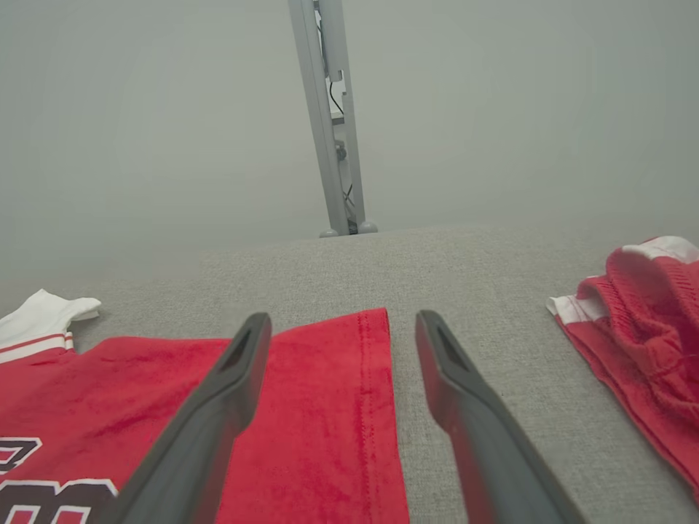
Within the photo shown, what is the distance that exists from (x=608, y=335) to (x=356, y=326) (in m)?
0.151

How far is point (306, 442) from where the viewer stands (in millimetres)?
176

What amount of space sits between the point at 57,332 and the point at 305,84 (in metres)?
0.493

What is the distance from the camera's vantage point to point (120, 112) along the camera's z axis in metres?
0.604

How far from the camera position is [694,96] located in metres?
0.569

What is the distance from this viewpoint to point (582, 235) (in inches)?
13.61

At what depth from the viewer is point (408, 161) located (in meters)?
0.649

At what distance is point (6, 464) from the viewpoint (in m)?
0.186

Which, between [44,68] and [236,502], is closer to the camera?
[236,502]

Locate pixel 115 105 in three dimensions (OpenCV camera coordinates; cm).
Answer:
(-38.9, -25.9, 59.8)

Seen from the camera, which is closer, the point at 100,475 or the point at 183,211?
the point at 100,475

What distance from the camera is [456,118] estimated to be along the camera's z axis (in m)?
0.610

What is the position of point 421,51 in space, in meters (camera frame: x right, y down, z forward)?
(0.106, -0.315, 0.566)

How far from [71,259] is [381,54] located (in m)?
0.727

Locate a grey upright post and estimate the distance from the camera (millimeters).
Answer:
(331, 117), 624 millimeters

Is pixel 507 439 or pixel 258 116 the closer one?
pixel 507 439

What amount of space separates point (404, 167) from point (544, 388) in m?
0.517

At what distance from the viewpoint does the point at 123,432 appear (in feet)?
0.623
